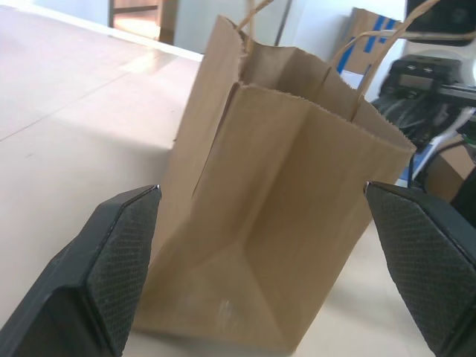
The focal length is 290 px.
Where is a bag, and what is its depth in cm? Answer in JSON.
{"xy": [250, 278], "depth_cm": 17.1}
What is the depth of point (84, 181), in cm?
24.9
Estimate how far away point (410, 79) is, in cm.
19.6
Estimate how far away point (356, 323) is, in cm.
20.0
